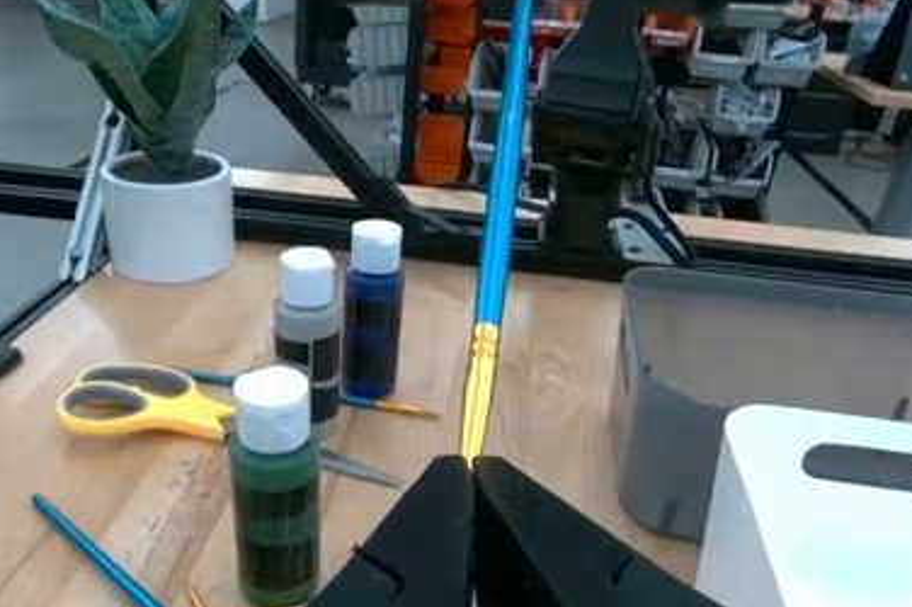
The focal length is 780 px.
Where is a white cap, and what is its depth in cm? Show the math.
Pixel: (270, 387)
Edges: (271, 367), (271, 452)
Apparent size = 452 − 367 = 85 px
Real size ≈ 3.1 cm
Distance = focal length × real size / apparent size = 780 × 3.1 / 85 = 28.4 cm
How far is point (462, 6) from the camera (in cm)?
251.9
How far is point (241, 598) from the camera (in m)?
0.320
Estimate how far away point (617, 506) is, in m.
0.384
